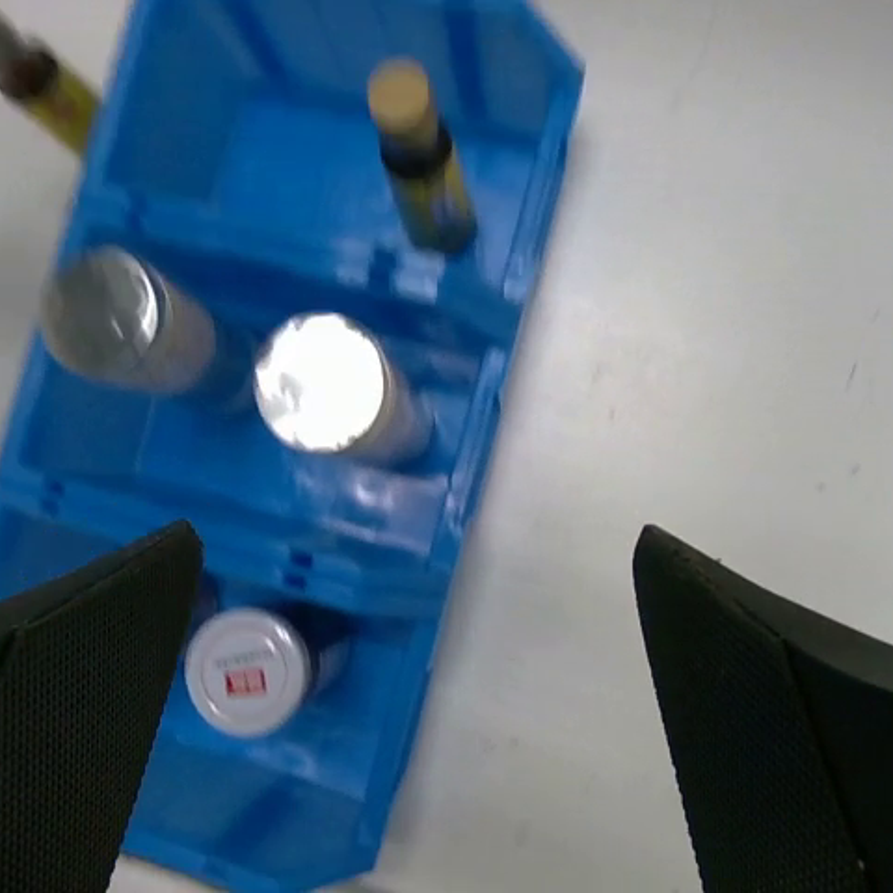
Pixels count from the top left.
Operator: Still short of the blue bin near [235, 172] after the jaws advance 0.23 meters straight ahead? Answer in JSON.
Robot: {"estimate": true}
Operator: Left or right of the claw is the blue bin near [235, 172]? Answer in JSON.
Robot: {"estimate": "left"}
